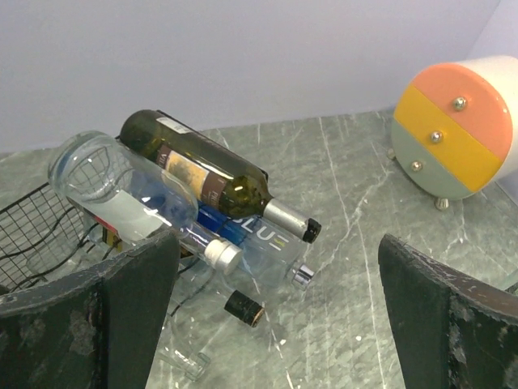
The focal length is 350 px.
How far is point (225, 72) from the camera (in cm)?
65.0
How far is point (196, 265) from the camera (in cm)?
47.8
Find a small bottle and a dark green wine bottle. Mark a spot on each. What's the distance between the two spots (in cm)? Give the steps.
Small bottle: pixel (139, 202), depth ~ 43.6 cm
Dark green wine bottle: pixel (225, 180), depth ~ 42.5 cm
Gap in the image plane ~ 11.3 cm
Depth gap = 43.6 - 42.5 = 1.1 cm
Total distance = sqrt(gap in the image plane**2 + depth gap**2) = sqrt(11.3**2 + 1.1**2) = 11.4 cm
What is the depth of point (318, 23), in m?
0.645
